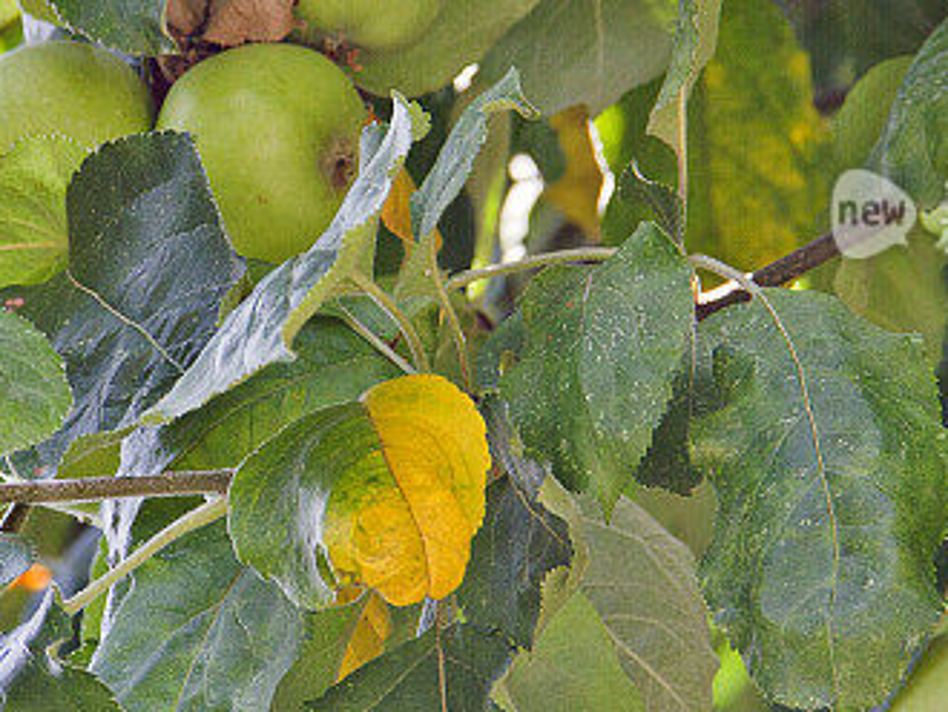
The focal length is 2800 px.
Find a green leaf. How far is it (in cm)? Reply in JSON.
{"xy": [823, 498], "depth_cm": 53.0}
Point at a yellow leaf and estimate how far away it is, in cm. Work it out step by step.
Location: (412, 492)
Edges: (389, 601), (438, 377)
Apparent size = √((438 - 389)² + (601 - 377)²) = 229 px
Actual size ≈ 4.2 cm
Distance = focal length · actual size / apparent size = 2800 · 4.2 / 229 = 51.4 cm
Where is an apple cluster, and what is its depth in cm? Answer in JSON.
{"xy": [237, 87], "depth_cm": 61.5}
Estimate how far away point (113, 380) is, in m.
0.562
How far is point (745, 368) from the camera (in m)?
0.551
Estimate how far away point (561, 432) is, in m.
0.525
